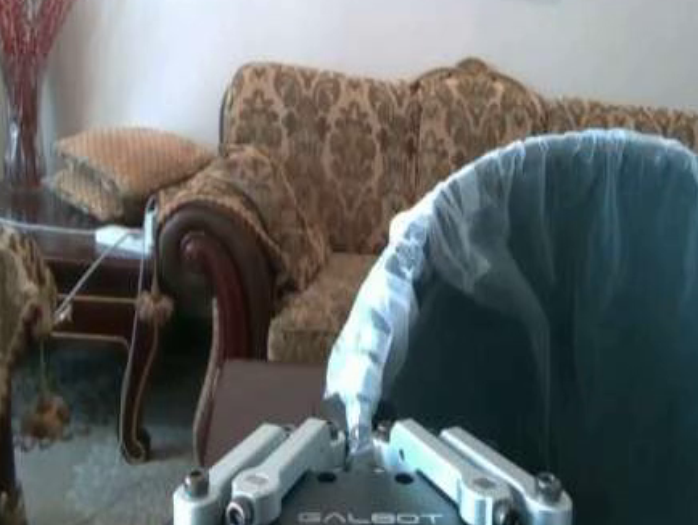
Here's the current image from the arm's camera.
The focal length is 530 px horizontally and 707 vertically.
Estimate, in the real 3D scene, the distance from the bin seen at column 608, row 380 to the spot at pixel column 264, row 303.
approximately 1.29 m

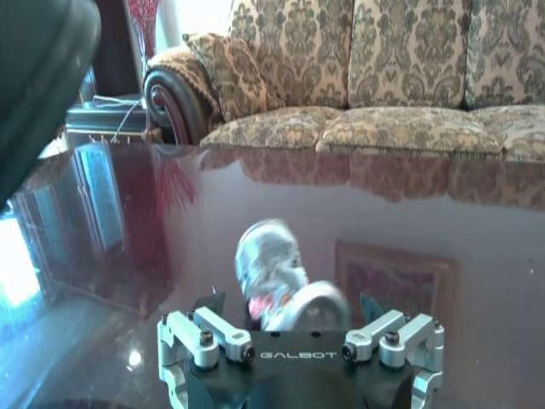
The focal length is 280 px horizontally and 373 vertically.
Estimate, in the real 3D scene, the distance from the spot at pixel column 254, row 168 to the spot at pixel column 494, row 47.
approximately 1.27 m

